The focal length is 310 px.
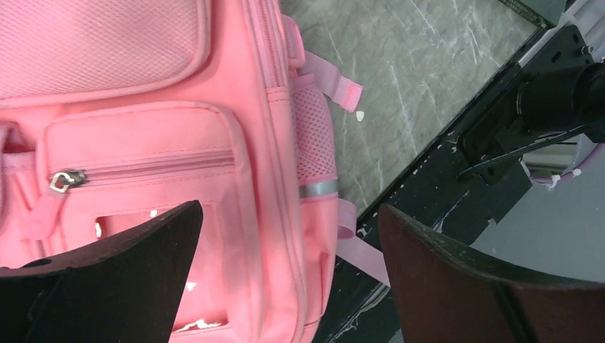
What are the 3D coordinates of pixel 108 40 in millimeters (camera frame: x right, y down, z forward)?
(-106, -73, 167)

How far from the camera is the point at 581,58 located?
1.160ft

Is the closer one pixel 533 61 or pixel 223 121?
pixel 223 121

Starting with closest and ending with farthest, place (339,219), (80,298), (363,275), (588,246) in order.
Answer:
1. (80,298)
2. (339,219)
3. (363,275)
4. (588,246)

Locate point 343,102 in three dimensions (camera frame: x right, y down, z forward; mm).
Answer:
(39, -65, 285)

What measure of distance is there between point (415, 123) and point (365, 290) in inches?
6.97

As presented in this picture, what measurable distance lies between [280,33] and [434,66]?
0.645 feet

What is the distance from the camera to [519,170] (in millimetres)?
350

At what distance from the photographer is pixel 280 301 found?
0.194m

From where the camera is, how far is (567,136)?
0.297m

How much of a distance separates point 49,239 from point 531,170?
0.455 meters

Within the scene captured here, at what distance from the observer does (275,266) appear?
0.624 ft

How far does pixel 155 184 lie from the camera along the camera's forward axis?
6.77 inches

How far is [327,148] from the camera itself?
0.732 feet

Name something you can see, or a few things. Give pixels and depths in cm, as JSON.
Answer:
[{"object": "bag", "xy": [143, 107], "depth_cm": 17.1}]

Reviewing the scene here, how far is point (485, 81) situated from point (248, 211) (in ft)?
0.987

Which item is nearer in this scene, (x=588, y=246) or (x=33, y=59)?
(x=33, y=59)

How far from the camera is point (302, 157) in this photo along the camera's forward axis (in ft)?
0.714
